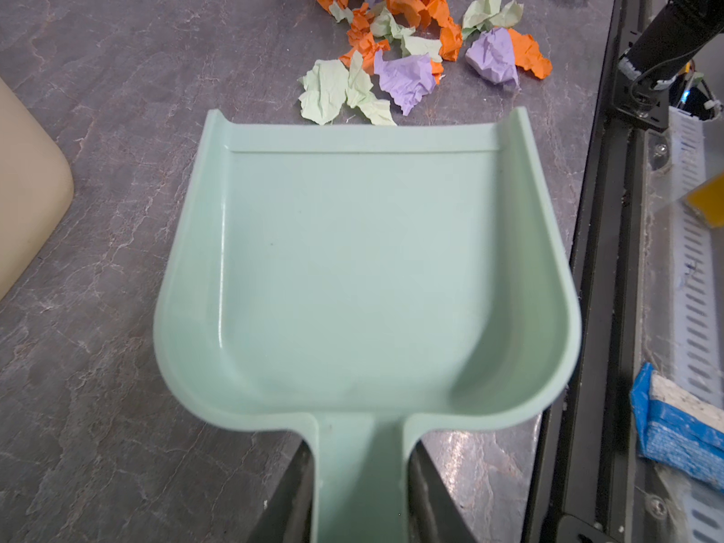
### The mint-green dustpan near [364, 263] vs pixel [693, 214], which is nearer the lens?
A) the mint-green dustpan near [364, 263] B) pixel [693, 214]
A)

### What is the distance between the camera and pixel [580, 397]?
A) 39.3 centimetres B) 22.5 centimetres
B)

### depth from camera for pixel [67, 74]
A) 9.3 centimetres B) 20.4 centimetres C) 13.8 centimetres D) 30.3 centimetres
D)

